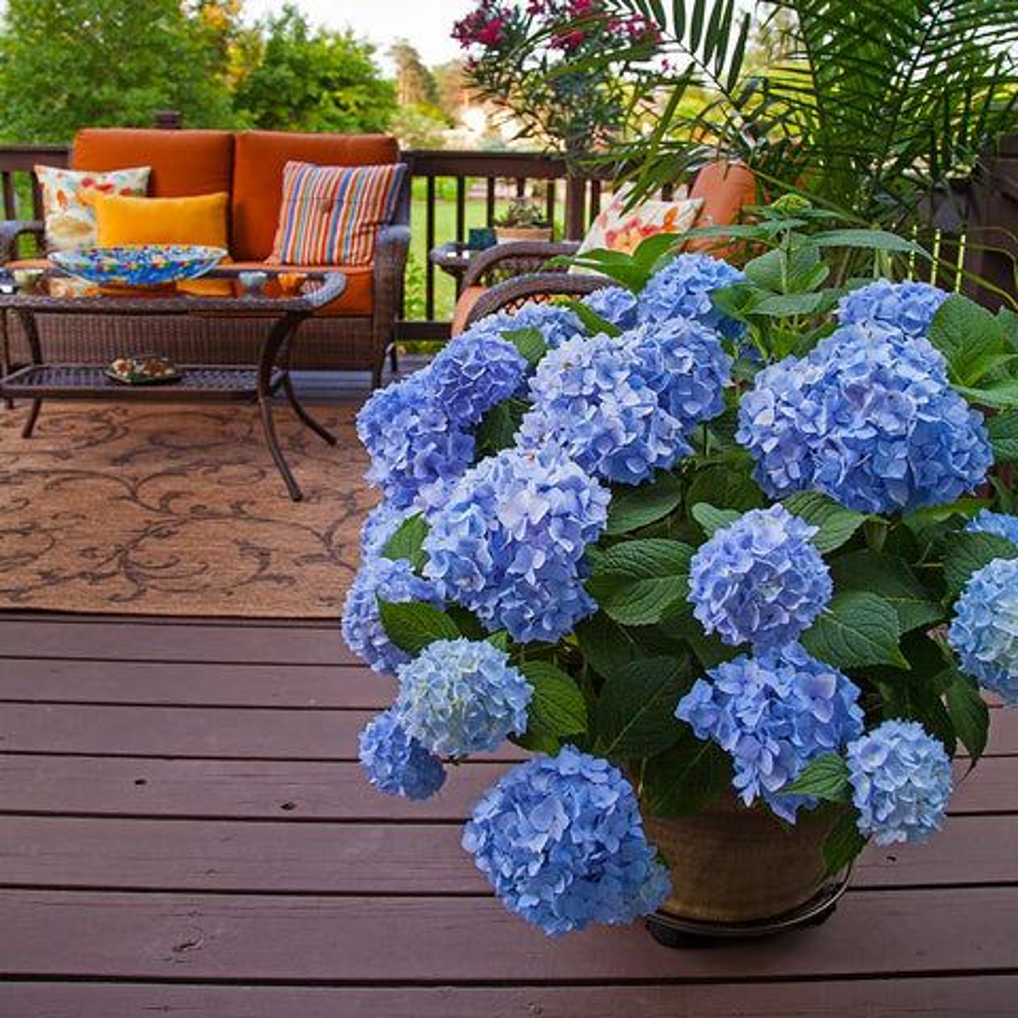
* **depth of the floral throw pillow at (639, 223):** 4.42 m
* **depth reading for the outdoor patio furniture at (539, 253):** 4.68 m
* **3D distance between the floral throw pillow at (639, 223) and the outdoor patio furniture at (539, 253):** 0.37 m
* **the blue patterned bowl at (138, 264) ↔ the spot at pixel (622, 518) distance:** 2.39 m
